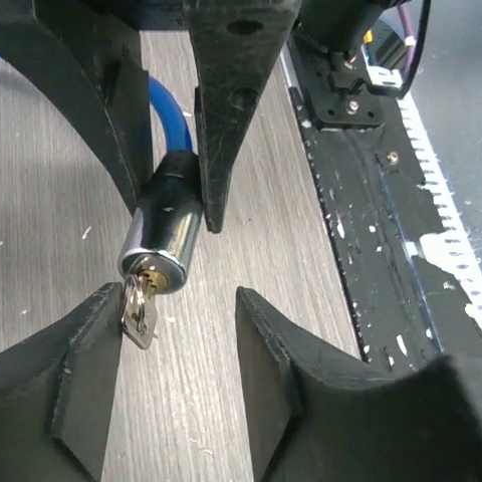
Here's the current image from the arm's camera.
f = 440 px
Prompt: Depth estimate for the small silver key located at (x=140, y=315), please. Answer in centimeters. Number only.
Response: 14.2

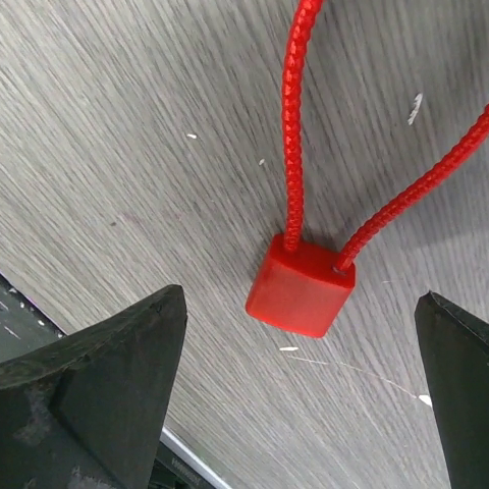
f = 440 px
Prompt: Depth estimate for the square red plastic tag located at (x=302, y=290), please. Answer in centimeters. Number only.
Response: 16.1

